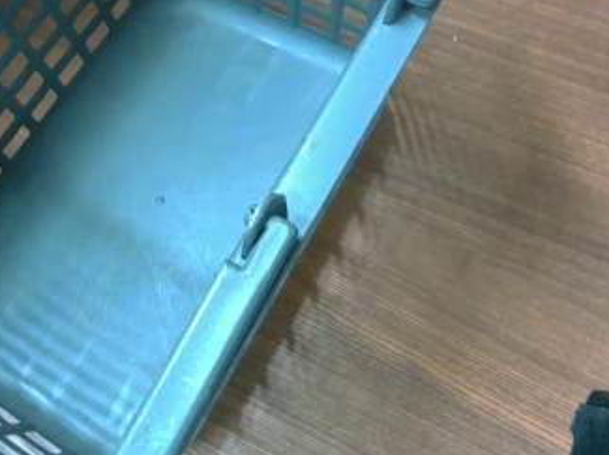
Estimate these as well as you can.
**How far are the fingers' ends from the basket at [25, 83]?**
~41.3 cm

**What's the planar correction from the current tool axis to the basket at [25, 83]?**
left by 17.3 cm and down by 3.7 cm

